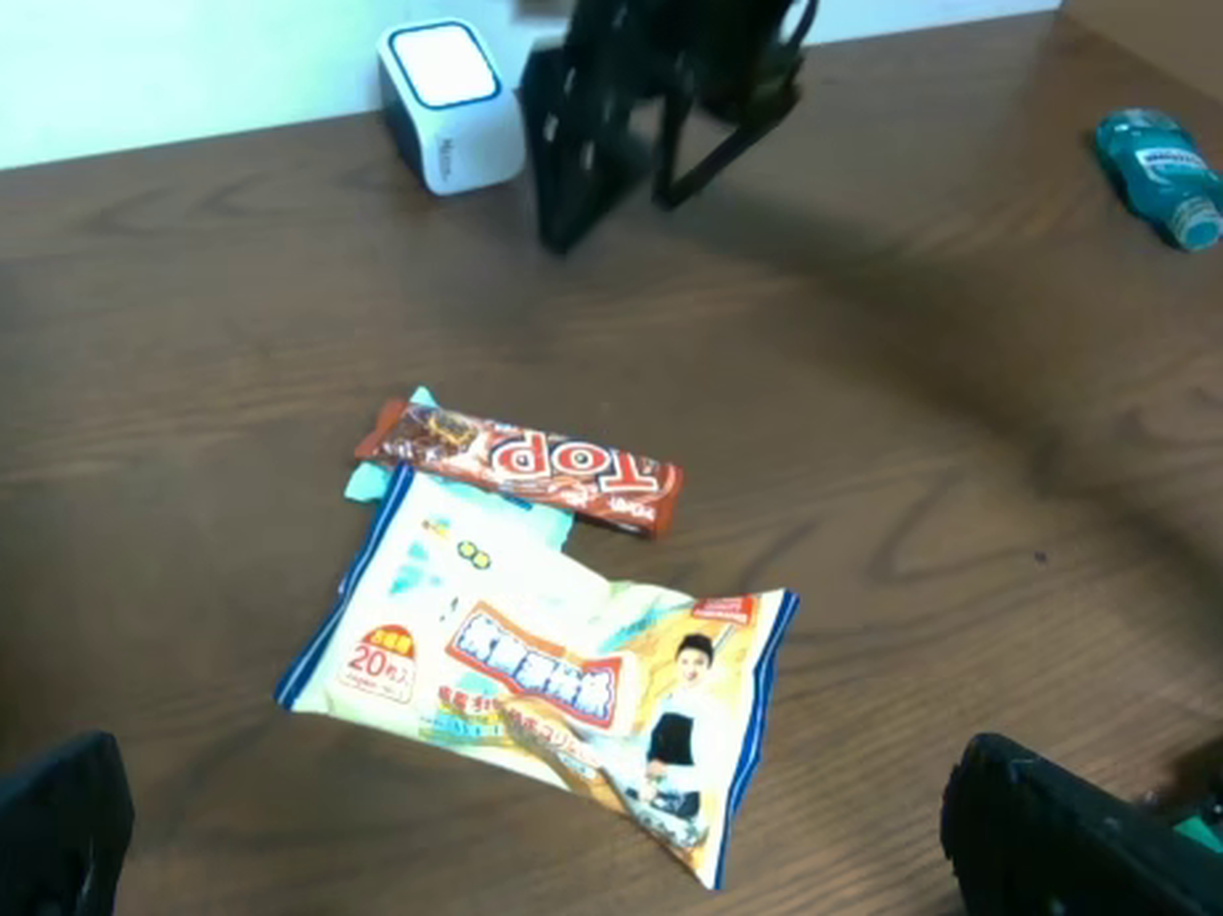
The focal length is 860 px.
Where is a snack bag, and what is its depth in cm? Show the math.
Position in the image: (586, 679)
Endpoints: (350, 571), (758, 743)
Size in the image = sqrt((758 - 350)^2 + (743 - 571)^2) = 443 px
Actual size: about 21.1 cm
Distance from the camera = focal length * actual size / size in the image = 860 * 21.1 / 443 = 41.0 cm
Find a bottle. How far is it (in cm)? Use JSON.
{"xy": [1174, 189], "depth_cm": 70.6}
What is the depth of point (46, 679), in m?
0.418
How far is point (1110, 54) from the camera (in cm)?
93.5
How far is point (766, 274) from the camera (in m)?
0.652
